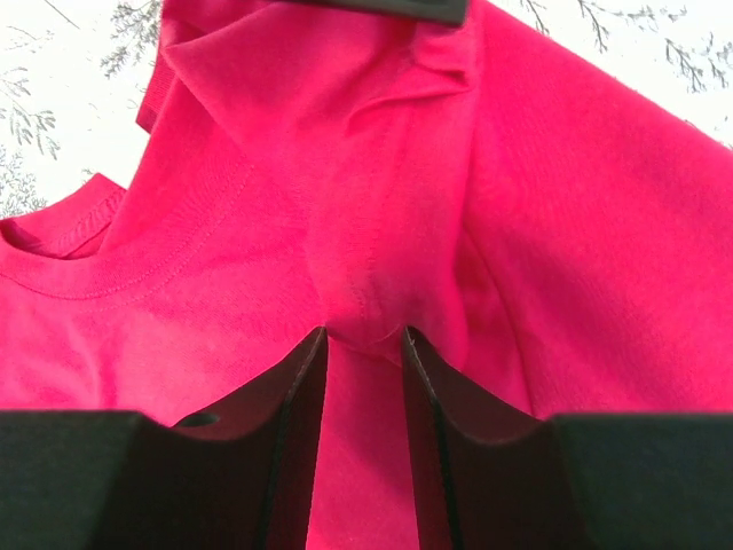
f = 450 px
Operator: Compare the surface at (387, 363) with the surface at (594, 290): which one is closer to the camera? Reply in plain English.
Robot: Of the surface at (387, 363) and the surface at (594, 290), the camera is closer to the surface at (594, 290).
Operator: What's the camera depth reading for the surface at (48, 314)? Reply in plain English.
Robot: The surface at (48, 314) has a depth from the camera of 212 millimeters.
Operator: Okay, the surface at (125, 327) versus the surface at (294, 81): which one's closer to the camera? Reply in plain English.
Robot: Of the surface at (125, 327) and the surface at (294, 81), the one in front from the camera's view is the surface at (294, 81).
Operator: Need depth of the surface at (575, 339) from the camera. Reply in plain English.
Robot: In this image, the depth of the surface at (575, 339) is roughly 134 millimeters.
Operator: The surface at (494, 320): more than 300 millimeters from the lens or not? (Y/N)
Robot: N
